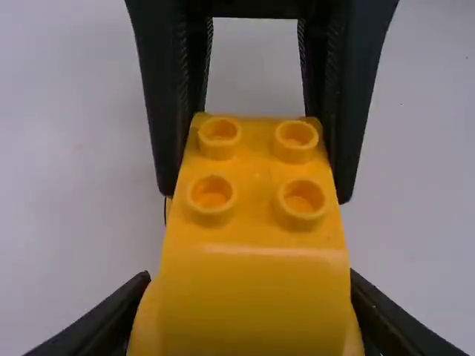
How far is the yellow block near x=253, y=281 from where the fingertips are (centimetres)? Roughly 4.8 centimetres.
